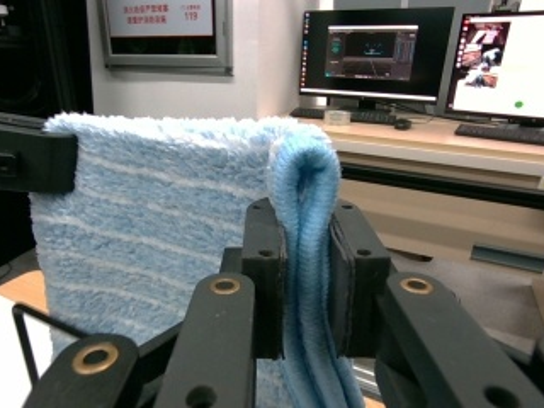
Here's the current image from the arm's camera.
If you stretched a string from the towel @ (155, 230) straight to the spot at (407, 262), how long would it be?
193 centimetres.
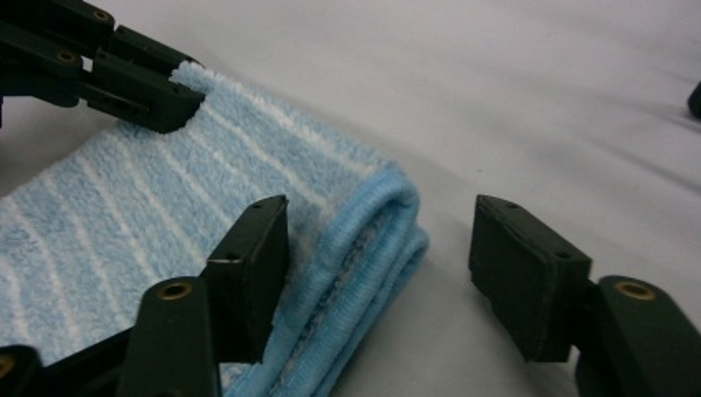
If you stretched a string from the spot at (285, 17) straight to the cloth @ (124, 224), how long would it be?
14 centimetres.
